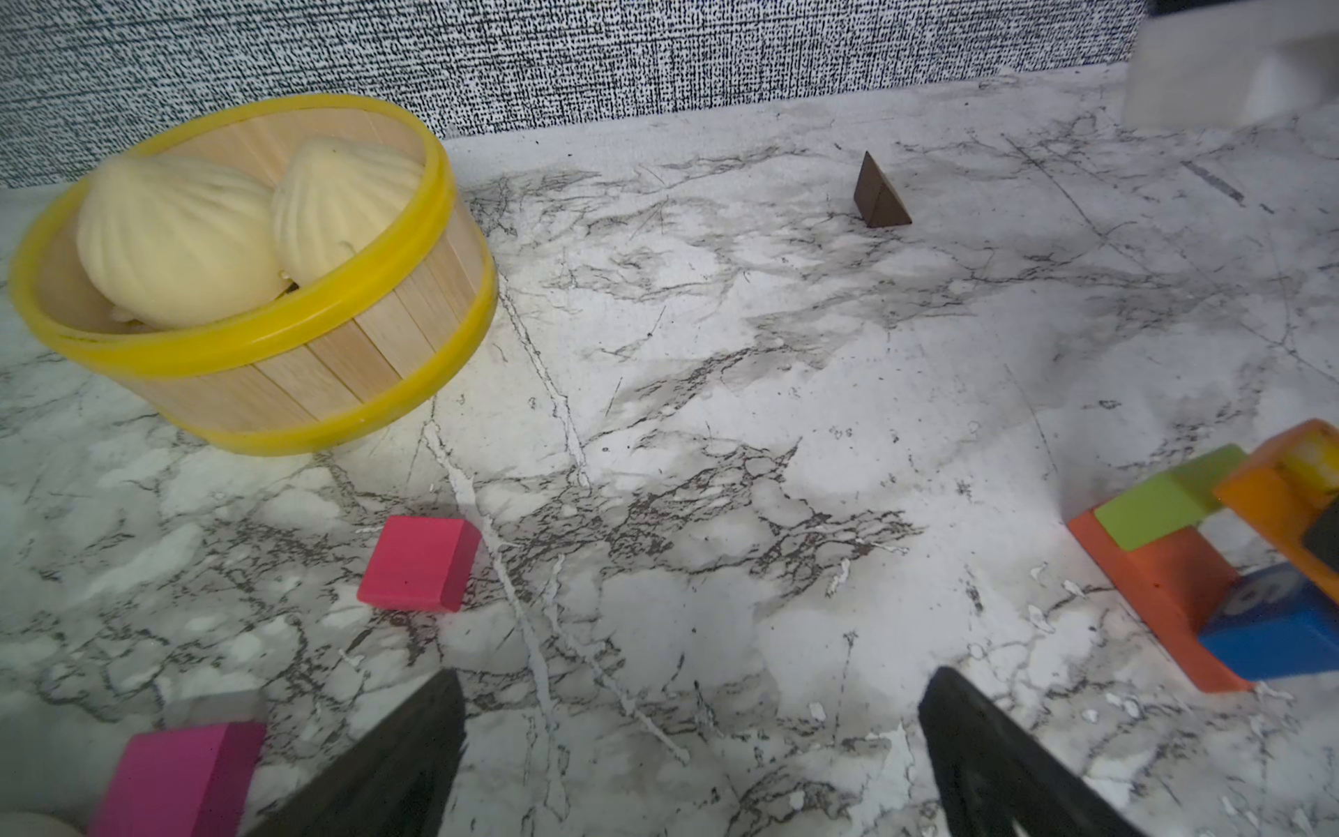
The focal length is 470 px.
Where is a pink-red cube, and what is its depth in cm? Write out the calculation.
Position in the image: (415, 577)
Edges: (374, 550), (468, 577)
Span in the image = √((468 - 374)² + (577 - 550)²) = 98 px
Actual span ≈ 3.4 cm
Depth = focal length × actual span / span in the image = 470 × 3.4 / 98 = 16.3 cm
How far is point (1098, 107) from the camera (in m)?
0.336
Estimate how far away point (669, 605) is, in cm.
17.2
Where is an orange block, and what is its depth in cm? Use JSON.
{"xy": [1174, 579], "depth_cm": 15.6}
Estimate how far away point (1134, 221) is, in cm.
27.3
